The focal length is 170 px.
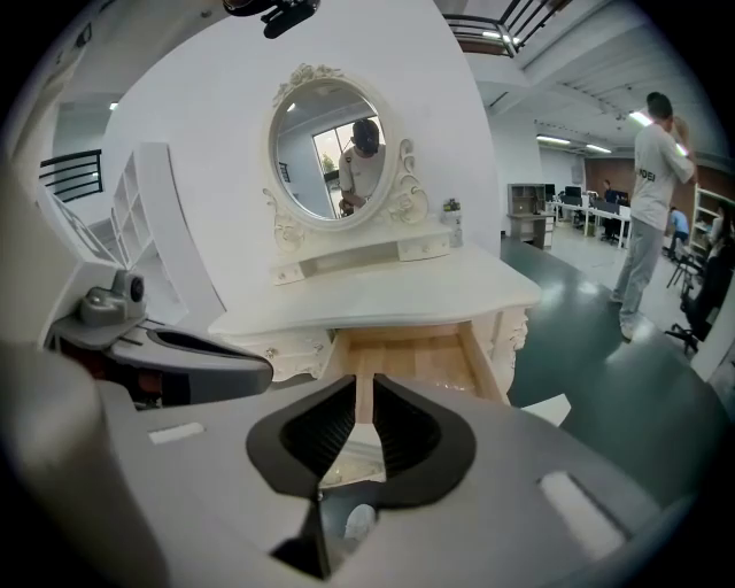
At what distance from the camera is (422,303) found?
0.342 m

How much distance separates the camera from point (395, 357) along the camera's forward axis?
0.404 m

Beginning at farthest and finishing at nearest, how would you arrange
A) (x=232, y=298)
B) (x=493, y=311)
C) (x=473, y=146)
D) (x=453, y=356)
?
(x=232, y=298), (x=473, y=146), (x=453, y=356), (x=493, y=311)

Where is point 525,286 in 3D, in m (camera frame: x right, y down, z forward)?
(0.348, -0.010, 0.292)

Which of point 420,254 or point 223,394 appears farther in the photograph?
point 420,254

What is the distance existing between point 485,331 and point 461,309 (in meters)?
0.151

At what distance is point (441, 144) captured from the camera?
482 millimetres

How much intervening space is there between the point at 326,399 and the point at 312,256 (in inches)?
24.06

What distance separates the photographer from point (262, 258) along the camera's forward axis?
2.640 feet

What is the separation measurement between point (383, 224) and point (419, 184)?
20.3 centimetres

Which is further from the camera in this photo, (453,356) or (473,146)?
(473,146)

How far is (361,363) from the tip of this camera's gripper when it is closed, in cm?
33.3

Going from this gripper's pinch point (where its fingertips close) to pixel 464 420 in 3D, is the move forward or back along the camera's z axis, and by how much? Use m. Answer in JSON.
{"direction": "back", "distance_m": 0.057}

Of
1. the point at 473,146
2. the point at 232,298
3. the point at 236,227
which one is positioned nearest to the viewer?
the point at 473,146

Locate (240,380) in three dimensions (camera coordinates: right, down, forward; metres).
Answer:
(-0.079, 0.058, 0.091)

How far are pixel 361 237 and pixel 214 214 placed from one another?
846 mm

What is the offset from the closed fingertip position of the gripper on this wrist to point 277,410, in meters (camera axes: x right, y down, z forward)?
(-0.026, -0.007, -0.051)

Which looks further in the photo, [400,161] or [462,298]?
[400,161]

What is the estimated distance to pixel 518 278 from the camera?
323 mm

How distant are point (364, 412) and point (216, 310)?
4.196ft

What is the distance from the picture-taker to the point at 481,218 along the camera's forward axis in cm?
57.8

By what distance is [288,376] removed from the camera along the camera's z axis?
52.6cm

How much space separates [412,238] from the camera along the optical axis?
1.744 ft

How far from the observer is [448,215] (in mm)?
567

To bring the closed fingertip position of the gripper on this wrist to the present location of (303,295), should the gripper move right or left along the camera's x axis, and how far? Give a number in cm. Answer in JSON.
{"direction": "left", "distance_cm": 18.4}

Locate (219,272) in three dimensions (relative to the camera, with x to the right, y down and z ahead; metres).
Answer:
(-0.924, -0.120, 0.931)

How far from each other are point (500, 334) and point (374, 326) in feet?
0.992
